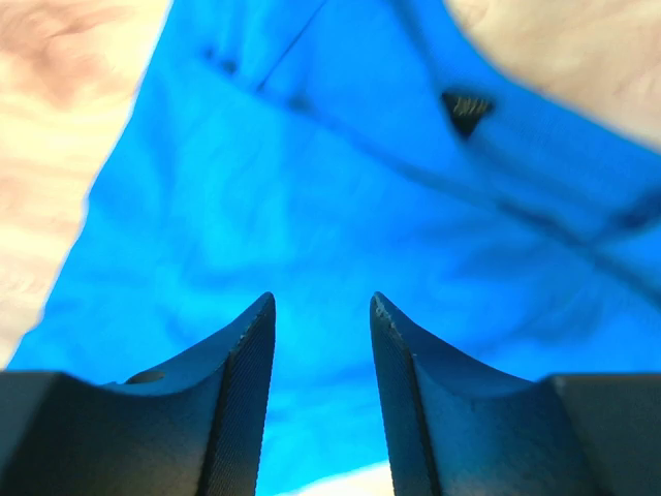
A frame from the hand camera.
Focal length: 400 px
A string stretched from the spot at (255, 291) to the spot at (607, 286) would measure 15.5 cm.
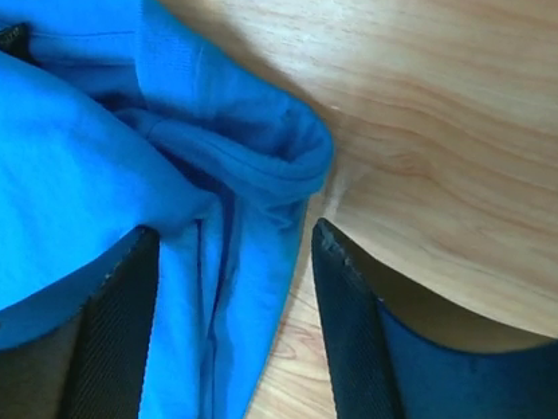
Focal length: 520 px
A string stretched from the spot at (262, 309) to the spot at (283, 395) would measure 5.6 cm.
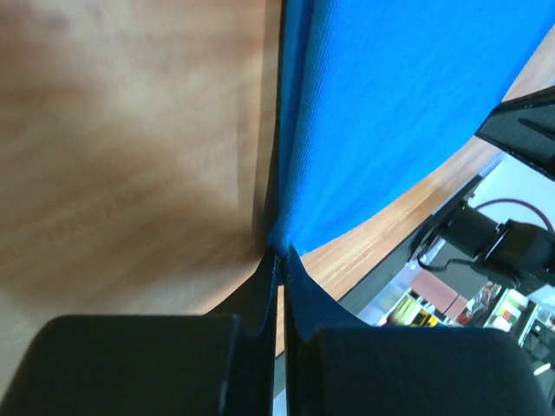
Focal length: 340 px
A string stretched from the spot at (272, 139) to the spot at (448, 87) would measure 11.8 cm.
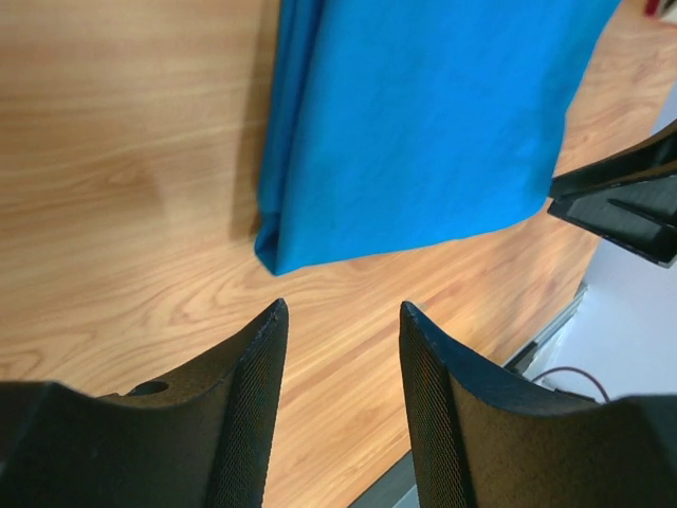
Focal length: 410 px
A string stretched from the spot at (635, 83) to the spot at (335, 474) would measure 53.1 cm.
